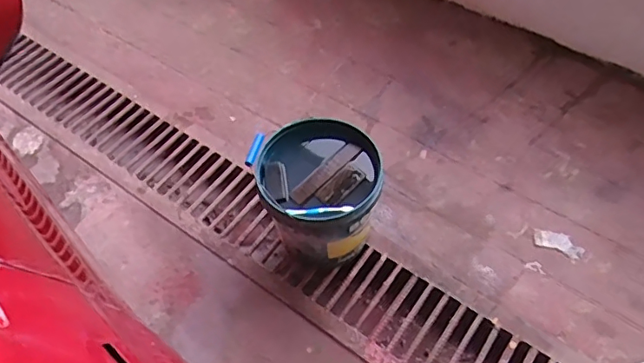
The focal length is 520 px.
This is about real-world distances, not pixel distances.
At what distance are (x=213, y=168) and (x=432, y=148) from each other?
0.76 m

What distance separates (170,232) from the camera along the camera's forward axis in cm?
159.1

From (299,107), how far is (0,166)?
3.598ft

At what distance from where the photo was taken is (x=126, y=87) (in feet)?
6.68

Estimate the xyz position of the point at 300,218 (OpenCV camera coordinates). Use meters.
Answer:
(-0.051, 0.088, 1.224)

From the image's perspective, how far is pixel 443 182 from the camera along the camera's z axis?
162.8cm

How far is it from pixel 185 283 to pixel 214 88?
2.833 ft

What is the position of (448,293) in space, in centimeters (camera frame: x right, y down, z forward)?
(34.7, 30.7, 141.7)

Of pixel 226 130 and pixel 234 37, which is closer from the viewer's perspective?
pixel 226 130

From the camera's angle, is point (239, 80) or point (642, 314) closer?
point (642, 314)

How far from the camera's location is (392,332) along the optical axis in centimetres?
148.9

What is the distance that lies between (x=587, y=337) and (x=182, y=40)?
6.080 feet

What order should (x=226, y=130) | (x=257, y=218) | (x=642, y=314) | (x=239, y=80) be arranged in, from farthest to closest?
(x=239, y=80) → (x=226, y=130) → (x=257, y=218) → (x=642, y=314)

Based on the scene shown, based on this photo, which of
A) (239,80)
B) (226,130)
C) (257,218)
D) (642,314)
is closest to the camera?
(642,314)

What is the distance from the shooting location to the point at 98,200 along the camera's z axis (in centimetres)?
170.2

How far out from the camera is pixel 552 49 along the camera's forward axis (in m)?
2.10

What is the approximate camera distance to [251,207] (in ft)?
5.59

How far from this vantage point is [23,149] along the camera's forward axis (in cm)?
188.0

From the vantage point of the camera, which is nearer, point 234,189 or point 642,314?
point 642,314

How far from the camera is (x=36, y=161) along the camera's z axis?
6.099 feet

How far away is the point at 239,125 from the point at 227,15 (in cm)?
68.3

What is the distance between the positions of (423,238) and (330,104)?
67.3cm

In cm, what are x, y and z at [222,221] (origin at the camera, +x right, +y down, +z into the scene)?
(-33.6, 13.4, 173.9)
